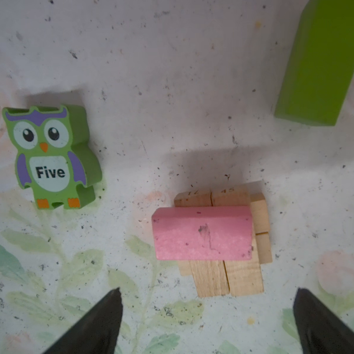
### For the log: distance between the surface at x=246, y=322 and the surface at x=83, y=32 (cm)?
The distance is about 26 cm.

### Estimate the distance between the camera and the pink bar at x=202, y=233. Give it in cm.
The camera is 12 cm from the pink bar at x=202, y=233.

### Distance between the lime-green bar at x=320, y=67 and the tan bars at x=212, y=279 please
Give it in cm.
Around 14 cm.

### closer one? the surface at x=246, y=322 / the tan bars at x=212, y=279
The closer one is the tan bars at x=212, y=279.

